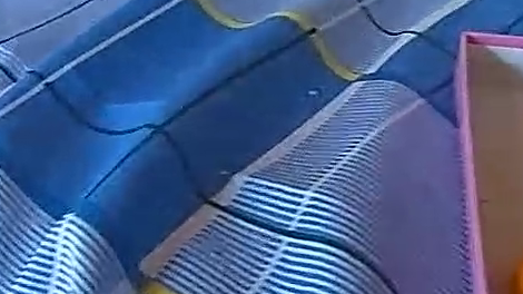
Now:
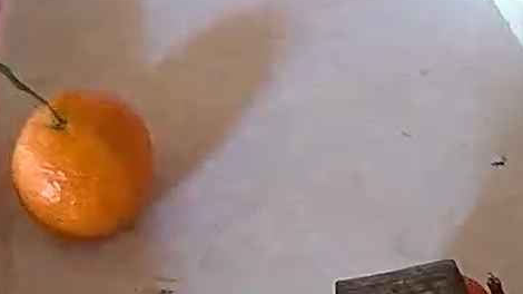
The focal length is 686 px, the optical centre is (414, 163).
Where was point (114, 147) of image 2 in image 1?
out of view
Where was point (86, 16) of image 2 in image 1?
[518, 153]
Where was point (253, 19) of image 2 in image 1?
out of view
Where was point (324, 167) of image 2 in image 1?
out of view
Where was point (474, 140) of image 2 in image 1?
out of view
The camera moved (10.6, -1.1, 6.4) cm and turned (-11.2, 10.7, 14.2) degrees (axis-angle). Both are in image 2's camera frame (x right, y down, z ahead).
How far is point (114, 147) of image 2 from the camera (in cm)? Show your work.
Same point in image 1: out of view, so can't triangulate
Depth ≈ 16.6 cm
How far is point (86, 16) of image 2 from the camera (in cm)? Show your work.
Same point in image 1: (518, 153)
Lens distortion: too large to triangulate
Depth ≈ 23.6 cm
